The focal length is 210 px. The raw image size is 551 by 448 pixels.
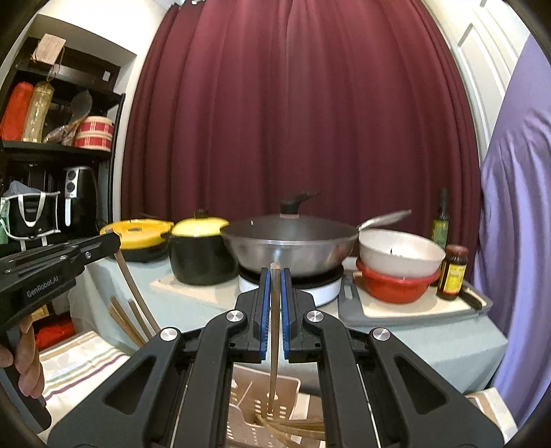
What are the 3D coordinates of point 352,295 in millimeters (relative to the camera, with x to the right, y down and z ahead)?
(178, 173, 457)

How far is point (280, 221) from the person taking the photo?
461 mm

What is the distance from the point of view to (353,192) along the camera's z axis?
0.789 m

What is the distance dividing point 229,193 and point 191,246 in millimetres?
449

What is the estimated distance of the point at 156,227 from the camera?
28.68 inches

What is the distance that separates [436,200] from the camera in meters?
0.668

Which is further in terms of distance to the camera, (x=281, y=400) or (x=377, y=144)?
(x=377, y=144)

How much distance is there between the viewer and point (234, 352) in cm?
6.8

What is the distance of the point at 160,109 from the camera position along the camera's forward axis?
0.928m

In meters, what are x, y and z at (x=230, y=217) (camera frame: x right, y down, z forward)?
(-0.206, -0.019, 0.941)

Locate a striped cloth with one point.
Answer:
(79, 362)

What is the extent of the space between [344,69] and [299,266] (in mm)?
833

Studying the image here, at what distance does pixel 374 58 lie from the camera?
0.641 metres

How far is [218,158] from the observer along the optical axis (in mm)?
915

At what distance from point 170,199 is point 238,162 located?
437 millimetres

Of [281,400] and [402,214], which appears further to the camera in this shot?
[402,214]

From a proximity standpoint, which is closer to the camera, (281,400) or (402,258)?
(281,400)

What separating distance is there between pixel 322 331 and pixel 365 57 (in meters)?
1.032
